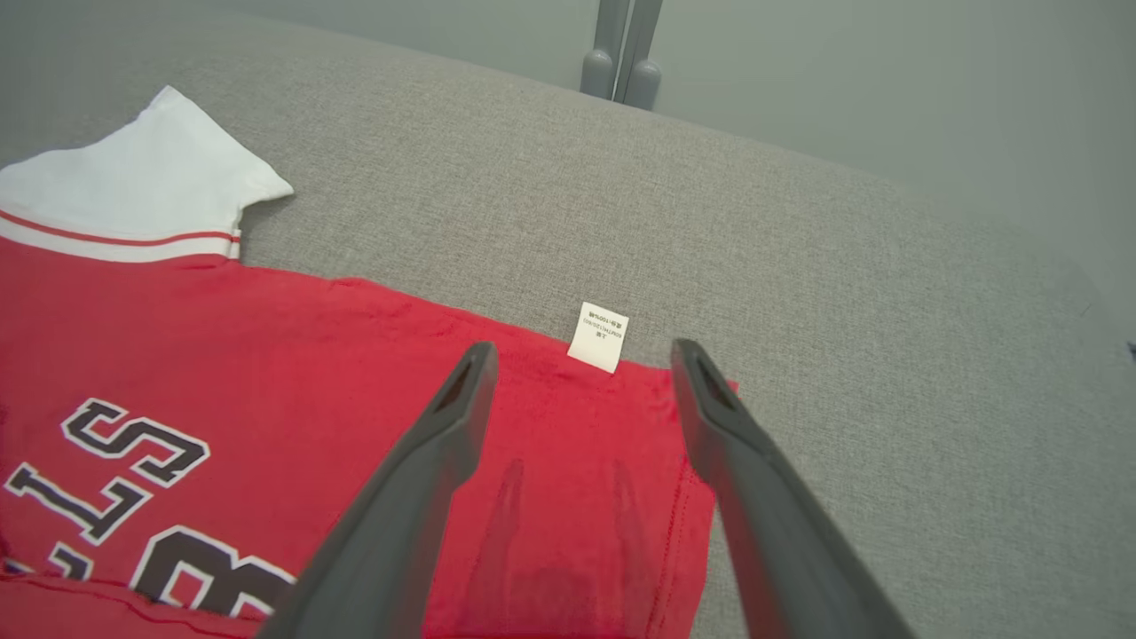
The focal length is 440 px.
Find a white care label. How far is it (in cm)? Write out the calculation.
Pixel: (601, 329)
Endpoints: (591, 363), (607, 310)
Size in the image = sqrt((607 - 591)**2 + (363 - 310)**2) = 55 px
Actual size ~ 2.9 cm
Distance from the camera = focal length * actual size / size in the image = 440 * 2.9 / 55 = 23.2 cm
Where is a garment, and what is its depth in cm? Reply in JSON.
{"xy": [218, 384], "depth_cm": 20.1}
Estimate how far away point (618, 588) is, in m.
0.180
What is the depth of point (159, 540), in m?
0.175
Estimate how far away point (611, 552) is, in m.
0.187
